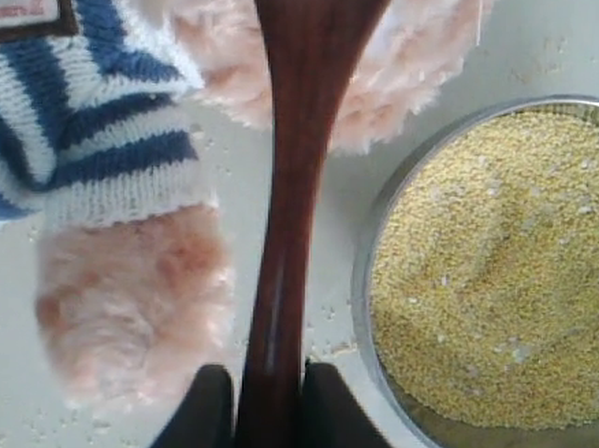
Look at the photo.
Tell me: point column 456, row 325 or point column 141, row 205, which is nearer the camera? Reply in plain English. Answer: The closer one is point column 141, row 205.
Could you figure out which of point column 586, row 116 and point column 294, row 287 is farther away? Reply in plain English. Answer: It's point column 586, row 116.
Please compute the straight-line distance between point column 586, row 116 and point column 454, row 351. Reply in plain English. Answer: Roughly 100mm in a straight line.
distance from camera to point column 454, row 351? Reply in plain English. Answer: 262mm or so.
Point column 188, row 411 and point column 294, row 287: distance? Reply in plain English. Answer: Straight line: 25mm.
